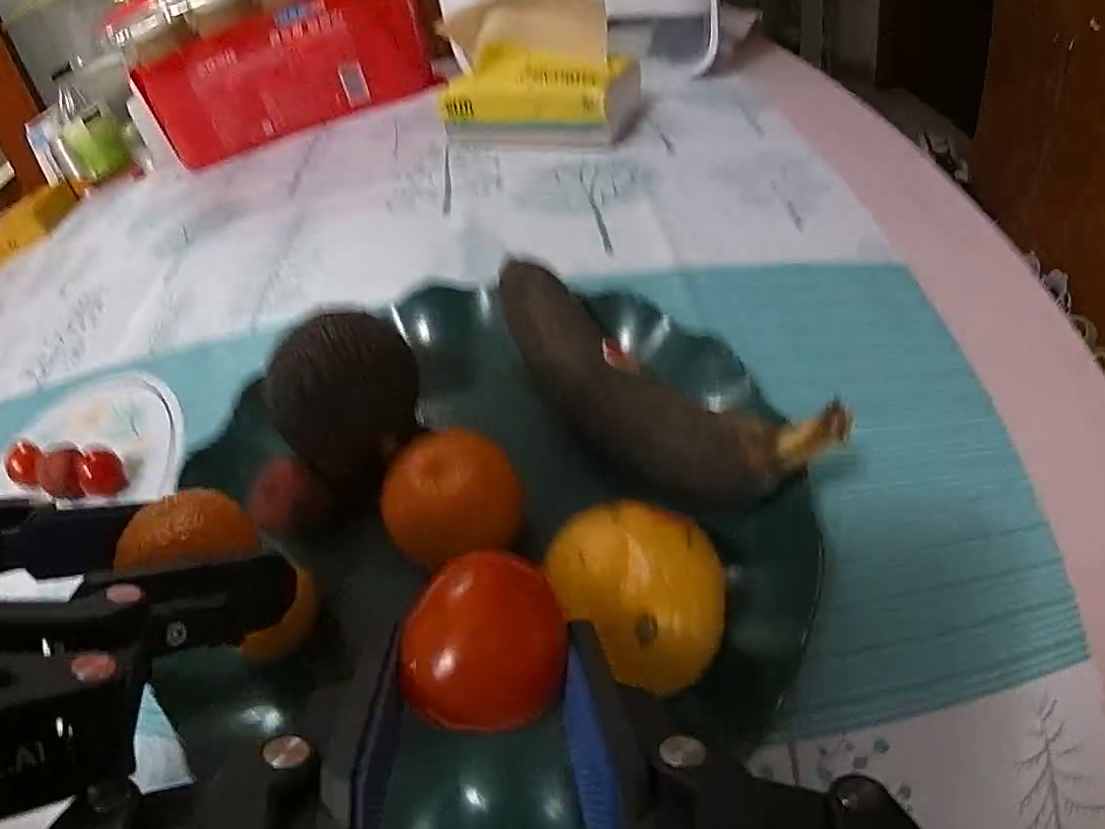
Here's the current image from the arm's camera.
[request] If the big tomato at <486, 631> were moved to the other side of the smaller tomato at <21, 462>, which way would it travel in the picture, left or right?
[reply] left
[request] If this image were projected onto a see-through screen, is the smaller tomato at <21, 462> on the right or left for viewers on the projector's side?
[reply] left
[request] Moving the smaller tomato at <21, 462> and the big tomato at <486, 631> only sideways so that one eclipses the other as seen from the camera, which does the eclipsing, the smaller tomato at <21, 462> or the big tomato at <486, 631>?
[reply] the big tomato
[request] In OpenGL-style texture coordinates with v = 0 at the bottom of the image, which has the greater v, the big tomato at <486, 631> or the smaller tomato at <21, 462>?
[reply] the smaller tomato
